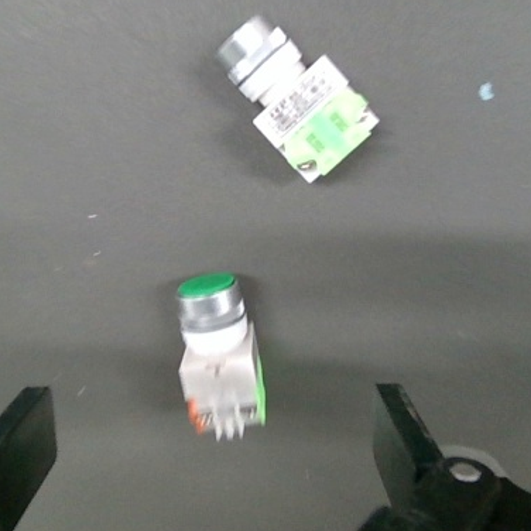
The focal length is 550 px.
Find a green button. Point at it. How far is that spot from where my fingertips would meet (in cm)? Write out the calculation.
Where the fingertips would meet: pixel (215, 421), depth ≈ 16.4 cm
Green button: pixel (212, 283), depth ≈ 23.4 cm
Ahead = object depth − fingertip depth = 23.4 − 16.4 = 7.0 cm
Right of the fingertips ≈ -0.6 cm
Down from the fingertips ≈ -3.3 cm
Distance = √(ahead² + right² + down²) = √(7.0² + (-0.6)² + (-3.3)²) = 7.8 cm
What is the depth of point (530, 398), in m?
0.259
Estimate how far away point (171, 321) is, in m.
0.255
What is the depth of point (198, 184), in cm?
24.1
